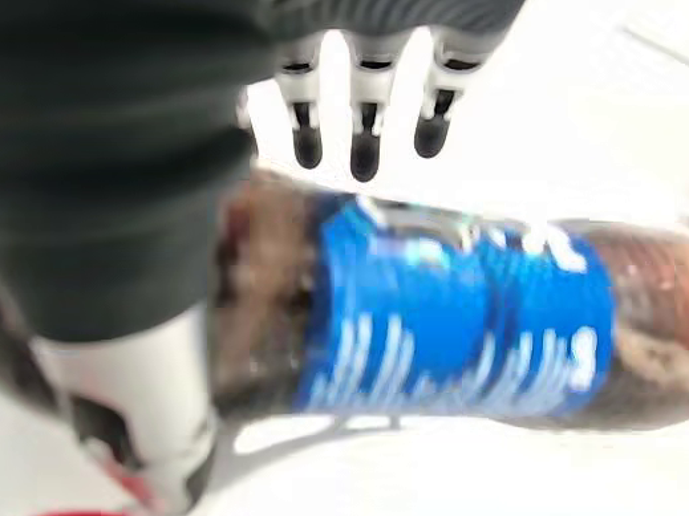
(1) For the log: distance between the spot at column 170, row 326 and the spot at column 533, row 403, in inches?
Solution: 3.7 inches
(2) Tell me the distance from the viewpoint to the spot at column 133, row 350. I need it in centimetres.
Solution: 6.2 centimetres
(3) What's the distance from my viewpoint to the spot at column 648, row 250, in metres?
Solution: 0.123 metres
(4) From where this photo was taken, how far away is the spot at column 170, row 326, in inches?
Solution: 2.5 inches
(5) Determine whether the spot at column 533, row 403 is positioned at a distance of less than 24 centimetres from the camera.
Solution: yes
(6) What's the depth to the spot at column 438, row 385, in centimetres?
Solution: 10.4 centimetres
